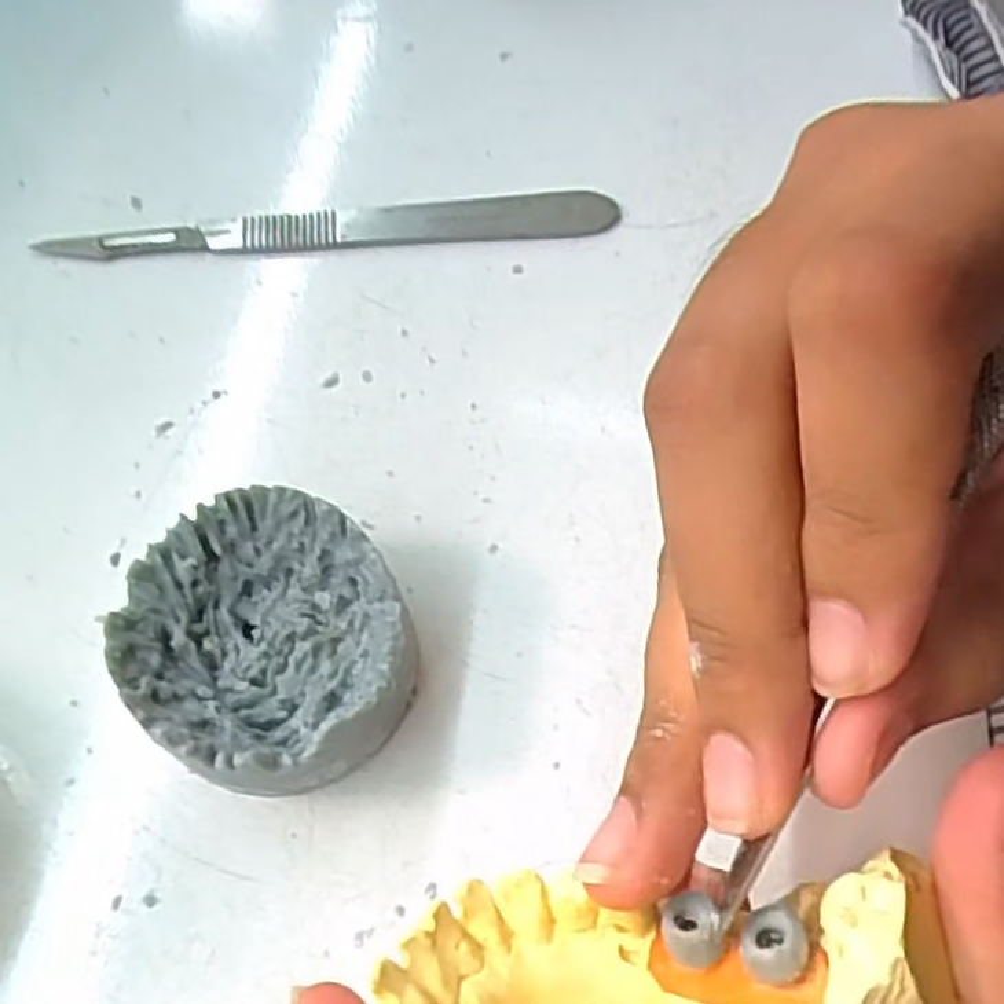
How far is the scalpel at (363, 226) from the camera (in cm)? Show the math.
Edges: (29, 244), (619, 211)
Real size ≈ 14.5 cm
Apparent size = √((619 - 29)² + (244 - 211)²) = 591 px
Focal length ≈ 1000 px
Depth = focal length × real size / apparent size = 1000 × 14.5 / 591 = 24.5 cm
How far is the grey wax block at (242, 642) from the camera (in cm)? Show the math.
Edges: (103, 645), (418, 646)
Real size ≈ 5.9 cm
Apparent size = √((418 - 103)² + (646 - 645)²) = 315 px
Depth = focal length × real size / apparent size = 1000 × 5.9 / 315 = 18.7 cm
